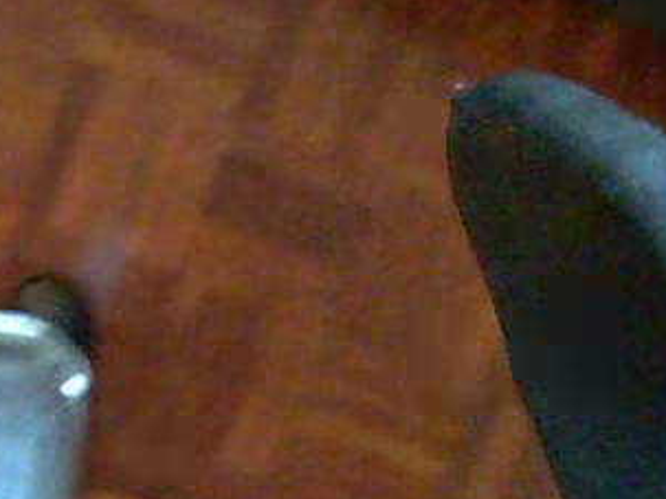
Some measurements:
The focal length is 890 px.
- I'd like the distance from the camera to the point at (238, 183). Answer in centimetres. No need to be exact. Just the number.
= 66
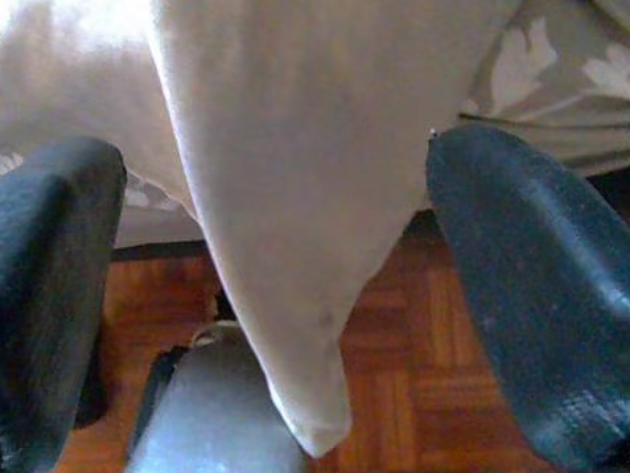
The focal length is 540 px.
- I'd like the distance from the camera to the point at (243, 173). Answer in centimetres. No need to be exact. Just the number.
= 13
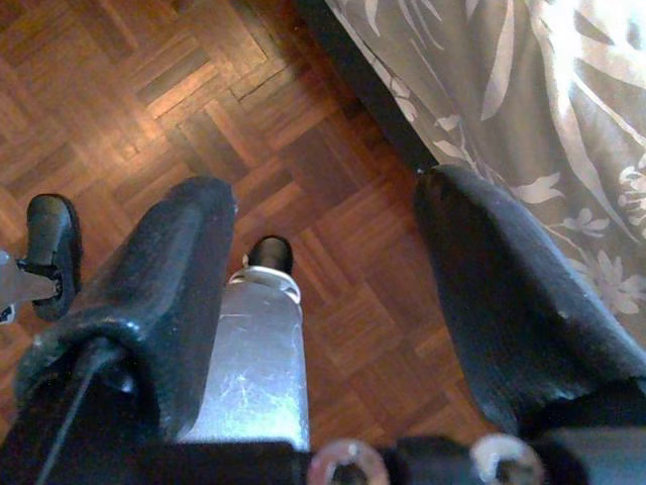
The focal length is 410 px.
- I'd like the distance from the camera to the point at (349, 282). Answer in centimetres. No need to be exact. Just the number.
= 69
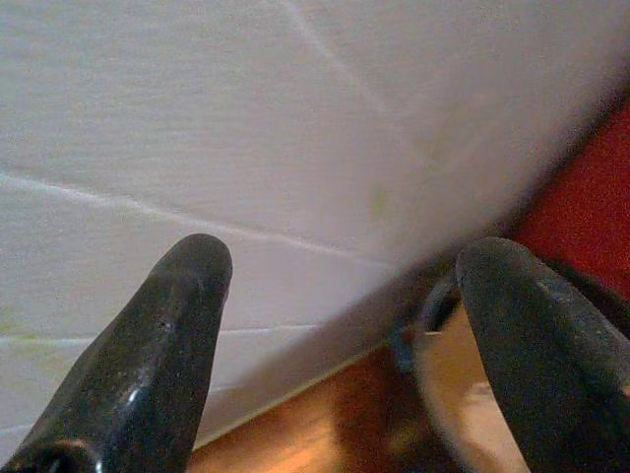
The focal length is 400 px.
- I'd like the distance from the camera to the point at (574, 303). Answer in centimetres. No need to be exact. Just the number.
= 7
